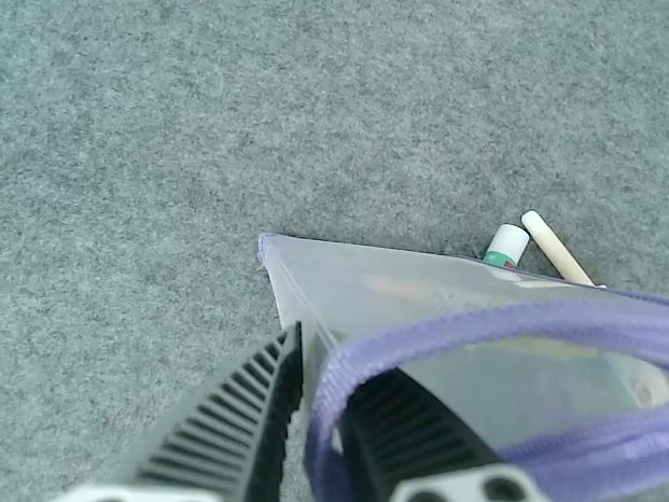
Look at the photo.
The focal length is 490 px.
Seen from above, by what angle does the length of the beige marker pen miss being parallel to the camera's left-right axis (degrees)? 56 degrees
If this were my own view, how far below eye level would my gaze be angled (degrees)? 75 degrees
